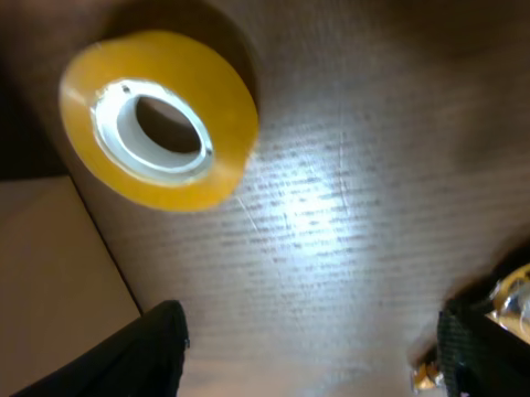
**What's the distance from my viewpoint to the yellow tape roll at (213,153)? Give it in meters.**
0.109 meters

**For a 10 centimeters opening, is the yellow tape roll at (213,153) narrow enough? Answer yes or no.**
yes

